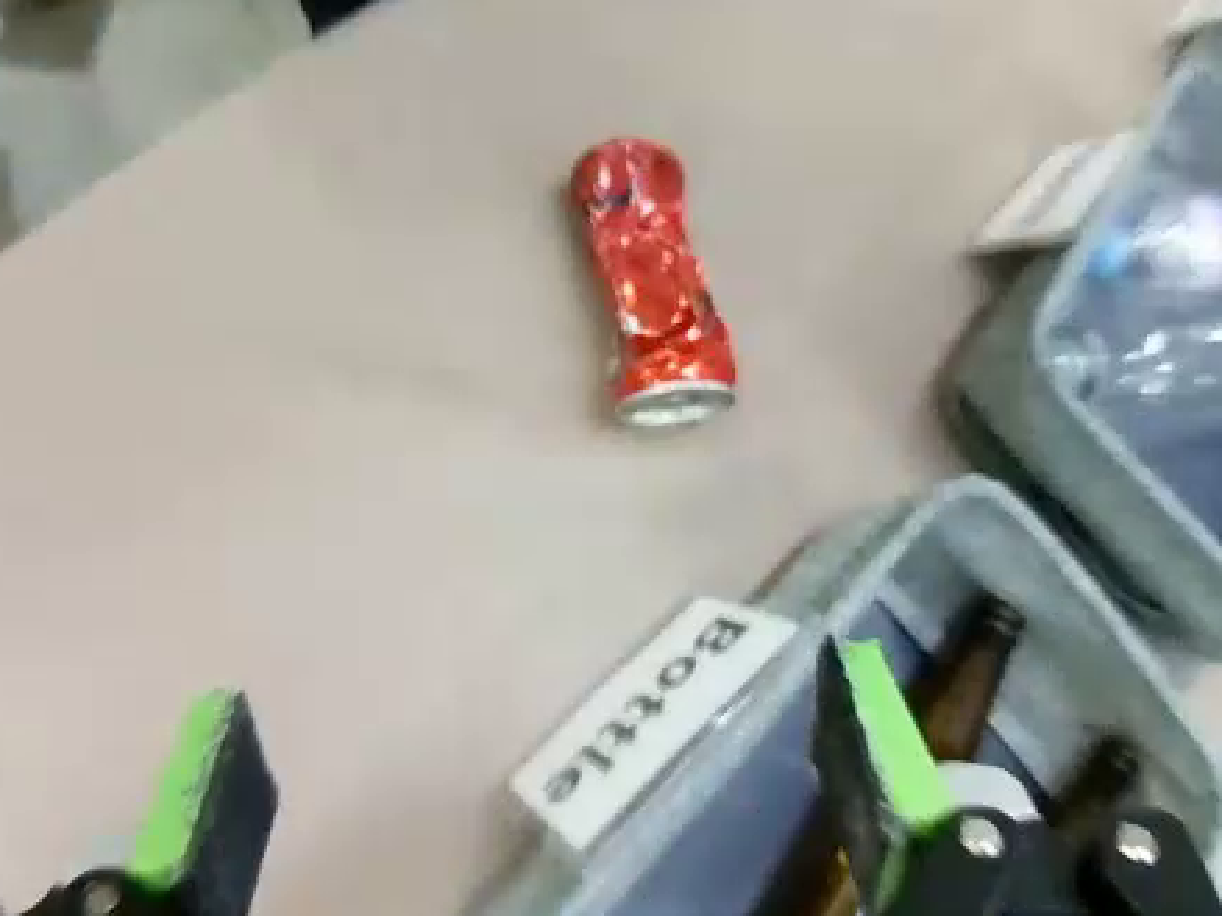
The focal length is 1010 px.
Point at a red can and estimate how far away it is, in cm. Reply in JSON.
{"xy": [675, 354], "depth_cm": 40.2}
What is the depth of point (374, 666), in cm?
39.2
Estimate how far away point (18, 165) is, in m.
1.361
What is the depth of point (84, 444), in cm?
40.0
